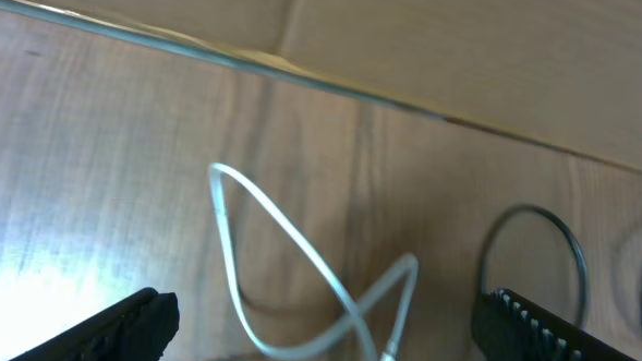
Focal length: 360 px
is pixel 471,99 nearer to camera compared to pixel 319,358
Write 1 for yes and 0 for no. 0
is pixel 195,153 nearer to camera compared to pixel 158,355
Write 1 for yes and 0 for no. 0
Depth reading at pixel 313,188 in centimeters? 22.9cm
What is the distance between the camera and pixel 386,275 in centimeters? 23.0cm
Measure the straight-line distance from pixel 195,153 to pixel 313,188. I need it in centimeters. 7.5cm
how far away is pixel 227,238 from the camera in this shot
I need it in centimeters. 20.7cm
